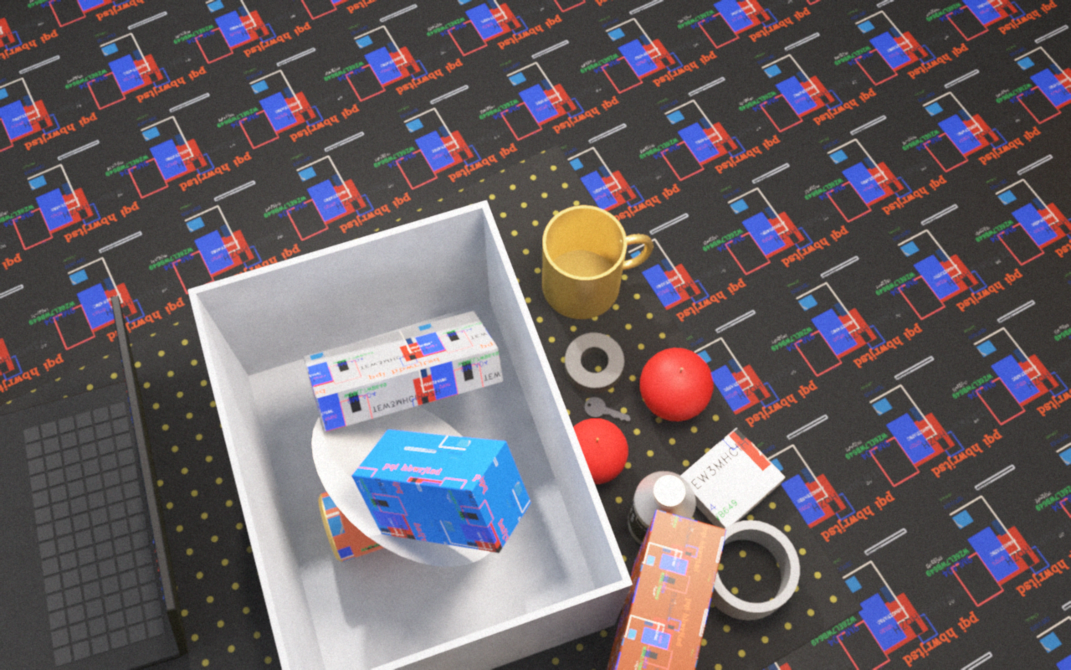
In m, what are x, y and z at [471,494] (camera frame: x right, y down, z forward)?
(-0.053, 0.132, 0.923)

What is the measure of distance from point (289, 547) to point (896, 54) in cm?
198.1

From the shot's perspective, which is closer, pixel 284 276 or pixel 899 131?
pixel 284 276

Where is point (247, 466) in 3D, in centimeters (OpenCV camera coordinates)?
(-27.0, 12.3, 104.0)

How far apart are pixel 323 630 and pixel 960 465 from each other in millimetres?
1465

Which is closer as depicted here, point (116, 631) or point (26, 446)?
point (116, 631)

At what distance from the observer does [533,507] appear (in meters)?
1.201

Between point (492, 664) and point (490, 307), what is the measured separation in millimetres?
406

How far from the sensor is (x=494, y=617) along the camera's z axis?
115.4 centimetres

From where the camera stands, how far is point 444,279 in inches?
47.67

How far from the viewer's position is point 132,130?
8.099 ft

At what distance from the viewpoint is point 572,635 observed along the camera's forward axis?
111.6 cm

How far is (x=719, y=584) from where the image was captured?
112.4 centimetres

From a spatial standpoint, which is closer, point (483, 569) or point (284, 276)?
point (284, 276)

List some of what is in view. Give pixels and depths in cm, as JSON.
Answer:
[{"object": "box", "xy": [402, 369], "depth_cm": 107.1}]

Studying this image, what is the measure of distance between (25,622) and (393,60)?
5.555ft

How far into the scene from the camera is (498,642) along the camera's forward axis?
0.991 m

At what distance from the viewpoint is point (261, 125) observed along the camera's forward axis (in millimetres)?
2475
